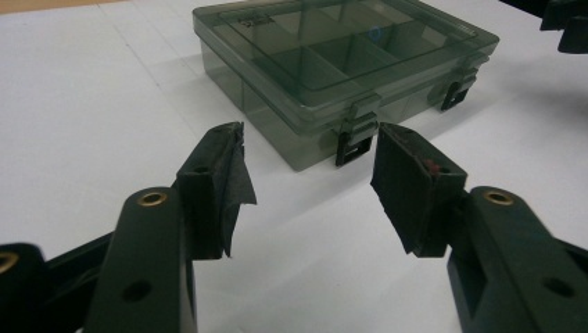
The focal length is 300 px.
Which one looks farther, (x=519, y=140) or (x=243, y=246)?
(x=519, y=140)

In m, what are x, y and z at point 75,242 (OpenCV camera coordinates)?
(-0.102, 0.035, 0.139)

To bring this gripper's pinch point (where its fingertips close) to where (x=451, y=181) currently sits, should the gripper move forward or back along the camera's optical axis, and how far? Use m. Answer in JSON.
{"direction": "back", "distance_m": 0.031}

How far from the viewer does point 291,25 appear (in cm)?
26.6

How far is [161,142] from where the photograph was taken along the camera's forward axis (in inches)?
7.35

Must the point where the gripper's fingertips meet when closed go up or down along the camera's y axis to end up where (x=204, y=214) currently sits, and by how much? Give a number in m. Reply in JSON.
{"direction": "down", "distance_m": 0.017}

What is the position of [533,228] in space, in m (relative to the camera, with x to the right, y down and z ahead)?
(0.051, 0.013, 0.063)

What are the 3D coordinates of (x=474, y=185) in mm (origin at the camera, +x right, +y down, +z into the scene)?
(119, 12, 197)

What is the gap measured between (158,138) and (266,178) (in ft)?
0.243

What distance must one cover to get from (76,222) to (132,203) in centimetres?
10.0

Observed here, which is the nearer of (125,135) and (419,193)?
(419,193)

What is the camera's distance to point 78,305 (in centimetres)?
6.1

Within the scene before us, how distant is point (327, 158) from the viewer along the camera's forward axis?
0.195 m

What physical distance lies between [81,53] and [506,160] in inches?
13.27

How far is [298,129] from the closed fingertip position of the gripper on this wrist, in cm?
4.9

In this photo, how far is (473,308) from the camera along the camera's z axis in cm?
6.7

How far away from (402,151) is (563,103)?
300 mm

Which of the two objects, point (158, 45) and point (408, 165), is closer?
point (408, 165)

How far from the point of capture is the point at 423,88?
206mm

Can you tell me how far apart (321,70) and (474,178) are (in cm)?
12.6

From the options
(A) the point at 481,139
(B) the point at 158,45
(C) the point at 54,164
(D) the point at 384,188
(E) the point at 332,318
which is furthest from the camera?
(B) the point at 158,45

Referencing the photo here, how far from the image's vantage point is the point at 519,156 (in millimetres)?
223

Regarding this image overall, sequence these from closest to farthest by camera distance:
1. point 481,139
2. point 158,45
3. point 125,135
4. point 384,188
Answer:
point 384,188 → point 125,135 → point 481,139 → point 158,45

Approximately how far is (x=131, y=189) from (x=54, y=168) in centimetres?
4.5

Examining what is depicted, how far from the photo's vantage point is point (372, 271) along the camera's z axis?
0.148 metres

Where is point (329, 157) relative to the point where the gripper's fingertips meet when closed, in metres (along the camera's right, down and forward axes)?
(0.018, -0.001, 0.089)

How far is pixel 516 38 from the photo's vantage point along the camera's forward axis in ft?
1.250
